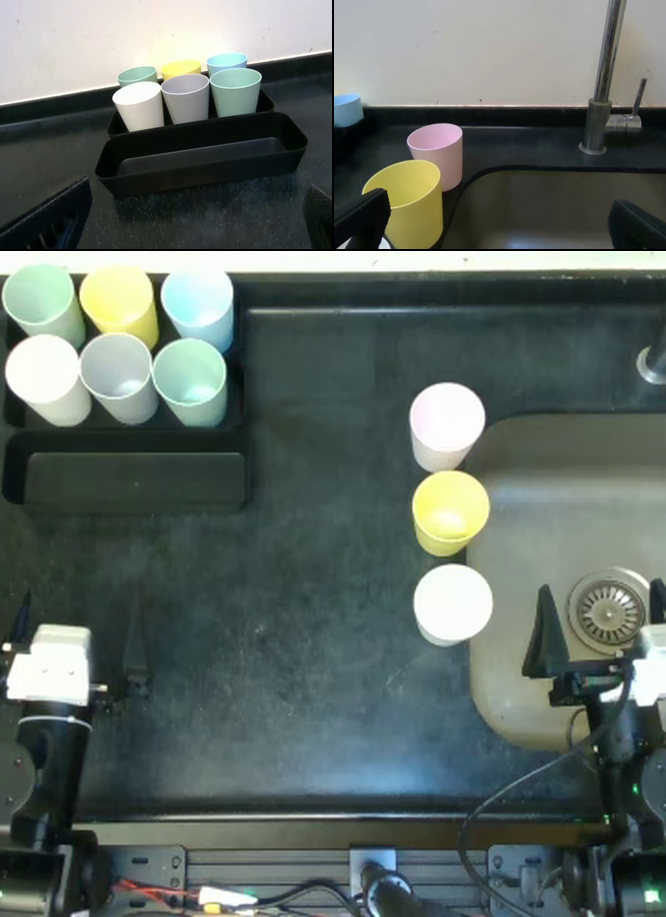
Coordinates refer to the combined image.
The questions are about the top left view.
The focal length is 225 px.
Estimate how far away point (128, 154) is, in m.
0.40
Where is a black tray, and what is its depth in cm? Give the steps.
Location: (175, 169)
Opposite edges: (96, 167), (306, 138)
Apparent size = √((306 - 96)² + (167 - 138)²) = 212 px
Real size ≈ 31.0 cm
Distance = focal length · real size / apparent size = 225 · 31.0 / 212 = 32.9 cm
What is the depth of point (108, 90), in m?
0.60
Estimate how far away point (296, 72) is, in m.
0.61
